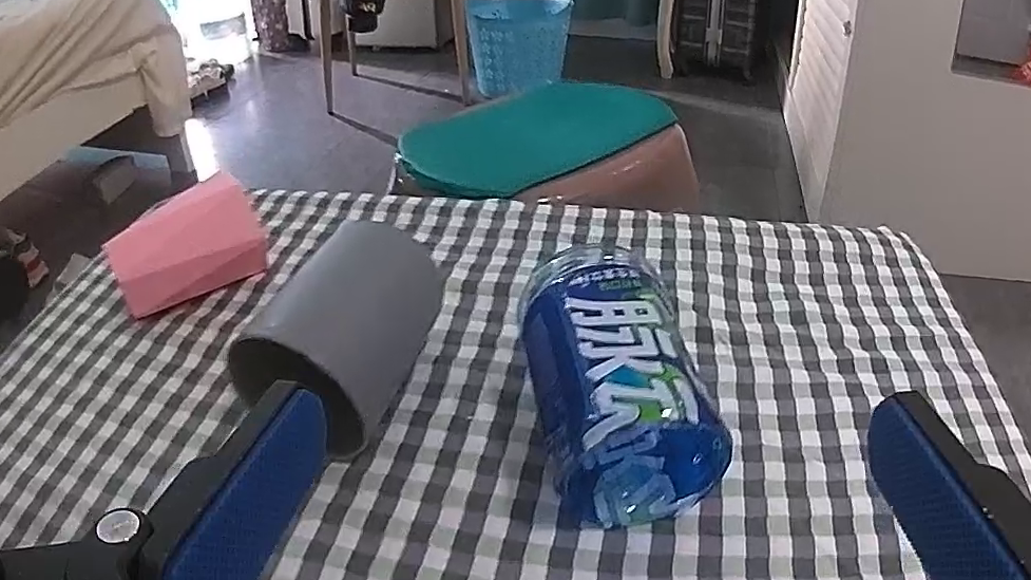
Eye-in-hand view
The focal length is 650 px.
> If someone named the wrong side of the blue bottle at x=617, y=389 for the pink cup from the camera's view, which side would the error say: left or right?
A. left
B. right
B. right
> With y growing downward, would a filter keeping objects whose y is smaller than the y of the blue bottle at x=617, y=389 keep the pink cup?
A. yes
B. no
A. yes
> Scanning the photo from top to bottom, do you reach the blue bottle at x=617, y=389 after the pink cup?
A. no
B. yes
B. yes
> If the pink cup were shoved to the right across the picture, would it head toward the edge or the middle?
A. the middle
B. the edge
A. the middle
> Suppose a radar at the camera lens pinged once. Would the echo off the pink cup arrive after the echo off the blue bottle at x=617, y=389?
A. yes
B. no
A. yes
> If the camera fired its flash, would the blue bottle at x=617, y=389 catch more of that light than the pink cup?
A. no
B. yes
B. yes
